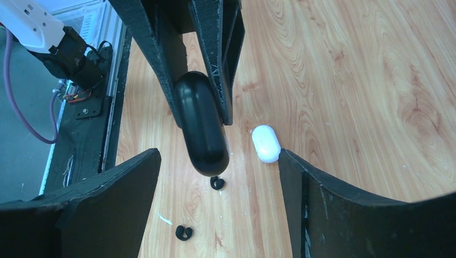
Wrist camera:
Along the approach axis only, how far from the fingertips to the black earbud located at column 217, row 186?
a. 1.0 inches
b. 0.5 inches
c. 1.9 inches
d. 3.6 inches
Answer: d.
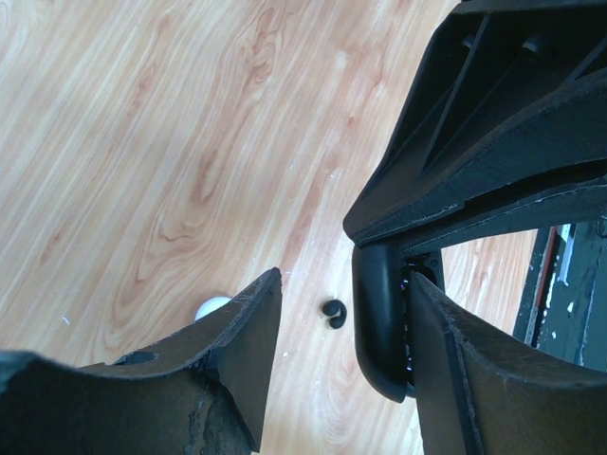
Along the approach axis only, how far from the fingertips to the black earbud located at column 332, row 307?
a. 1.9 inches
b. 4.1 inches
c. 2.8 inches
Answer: b.
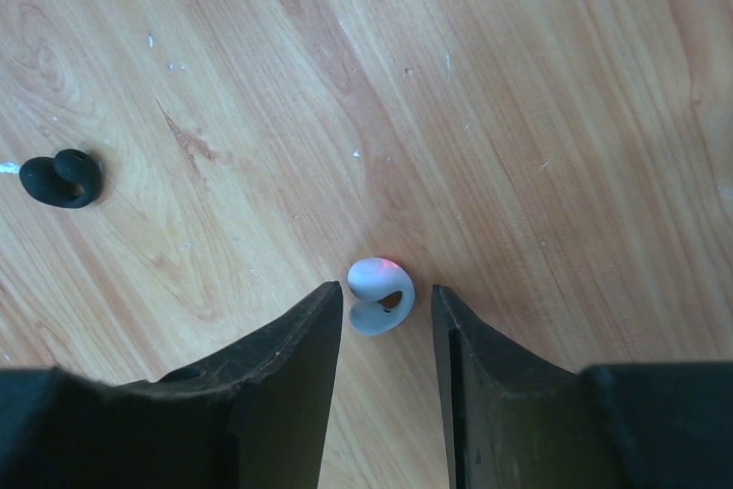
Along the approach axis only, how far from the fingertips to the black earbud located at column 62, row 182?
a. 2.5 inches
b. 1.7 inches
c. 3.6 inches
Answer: b.
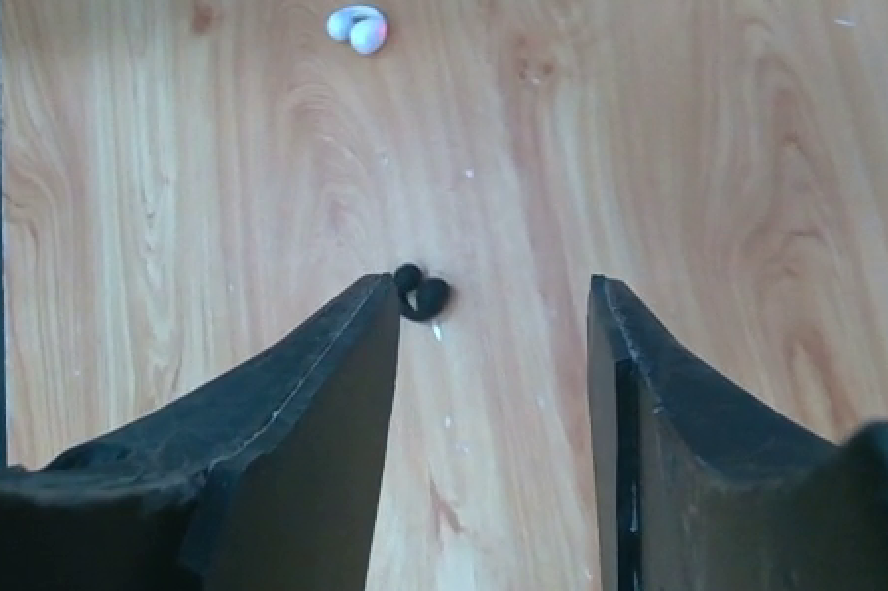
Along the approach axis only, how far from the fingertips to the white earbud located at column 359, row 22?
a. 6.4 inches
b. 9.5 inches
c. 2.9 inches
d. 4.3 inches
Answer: b.
